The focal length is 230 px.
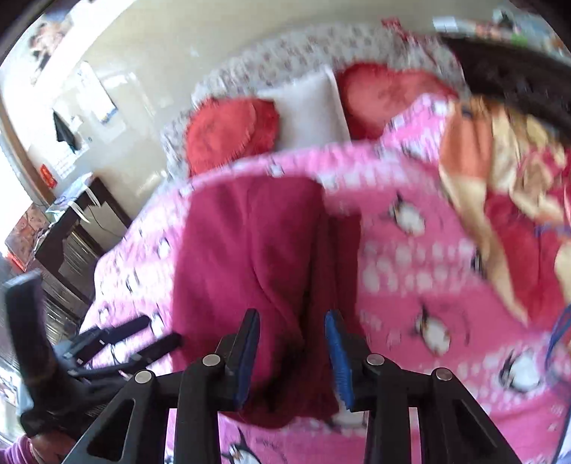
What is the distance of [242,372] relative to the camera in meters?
0.070

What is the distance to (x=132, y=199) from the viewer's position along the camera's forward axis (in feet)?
5.094

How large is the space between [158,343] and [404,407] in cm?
17.5

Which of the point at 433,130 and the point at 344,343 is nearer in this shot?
the point at 344,343

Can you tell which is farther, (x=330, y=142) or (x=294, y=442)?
(x=330, y=142)

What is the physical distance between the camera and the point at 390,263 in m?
0.221

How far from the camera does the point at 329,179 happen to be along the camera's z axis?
11.73 inches

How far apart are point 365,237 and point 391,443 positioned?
0.223 meters

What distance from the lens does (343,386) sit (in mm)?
68

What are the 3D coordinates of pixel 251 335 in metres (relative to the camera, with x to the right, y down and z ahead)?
(-0.015, 0.043, 0.090)

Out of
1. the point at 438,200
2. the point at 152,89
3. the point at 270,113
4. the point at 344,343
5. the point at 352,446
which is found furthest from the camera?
the point at 152,89

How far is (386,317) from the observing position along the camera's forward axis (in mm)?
189

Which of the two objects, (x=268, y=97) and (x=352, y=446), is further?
(x=268, y=97)

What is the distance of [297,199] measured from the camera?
202 mm

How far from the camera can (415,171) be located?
0.894 feet

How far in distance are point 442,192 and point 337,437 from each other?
1.015 ft

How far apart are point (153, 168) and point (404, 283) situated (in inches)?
64.53

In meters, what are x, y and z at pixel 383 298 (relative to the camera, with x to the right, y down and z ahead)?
(0.094, 0.062, 0.200)

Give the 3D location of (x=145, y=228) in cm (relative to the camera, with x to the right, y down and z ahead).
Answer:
(-30.3, -1.4, 43.8)

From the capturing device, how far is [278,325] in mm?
149

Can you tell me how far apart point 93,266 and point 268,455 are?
104.73 inches

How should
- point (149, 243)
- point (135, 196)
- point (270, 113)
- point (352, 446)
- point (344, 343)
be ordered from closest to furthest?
point (344, 343) → point (352, 446) → point (149, 243) → point (270, 113) → point (135, 196)

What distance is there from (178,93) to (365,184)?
4.091ft
